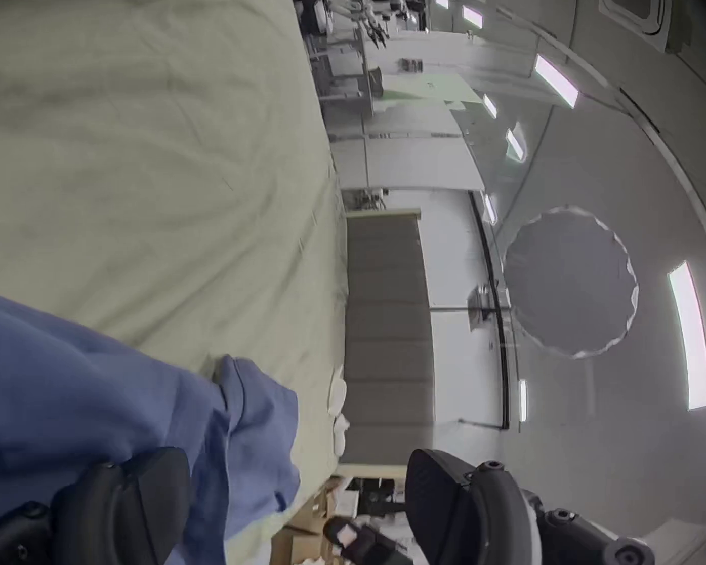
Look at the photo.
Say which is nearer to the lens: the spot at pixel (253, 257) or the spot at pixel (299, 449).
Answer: The spot at pixel (253, 257).
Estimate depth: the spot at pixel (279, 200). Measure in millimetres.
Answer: 387 mm.
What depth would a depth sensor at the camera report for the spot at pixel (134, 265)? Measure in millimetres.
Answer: 121 mm.
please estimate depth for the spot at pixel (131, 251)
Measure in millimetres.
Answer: 119 mm.
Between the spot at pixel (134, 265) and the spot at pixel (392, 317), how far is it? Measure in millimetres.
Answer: 1068 mm.
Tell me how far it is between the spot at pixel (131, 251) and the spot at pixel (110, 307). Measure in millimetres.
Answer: 33 mm.
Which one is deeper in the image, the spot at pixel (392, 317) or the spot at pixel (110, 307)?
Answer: The spot at pixel (392, 317).
